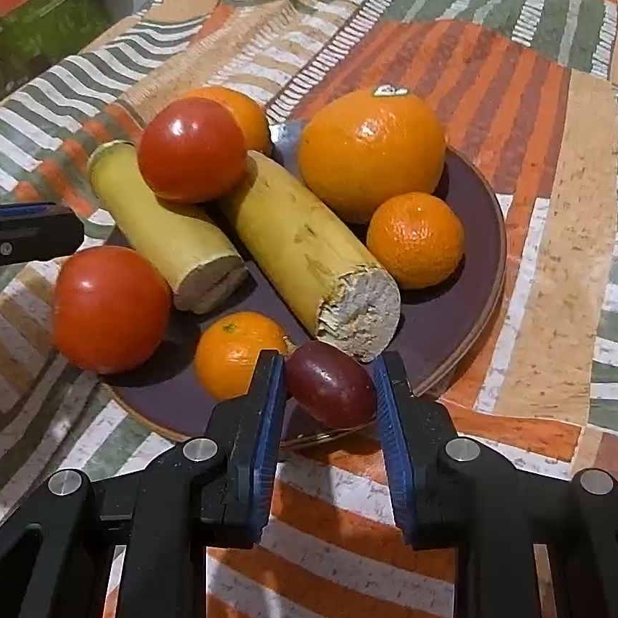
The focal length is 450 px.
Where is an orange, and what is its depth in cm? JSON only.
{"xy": [372, 146], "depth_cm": 17.1}
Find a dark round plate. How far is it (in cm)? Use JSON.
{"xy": [444, 319], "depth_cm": 15.4}
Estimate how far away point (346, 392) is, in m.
0.109
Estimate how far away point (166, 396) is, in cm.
15.5
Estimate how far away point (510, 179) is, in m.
0.200
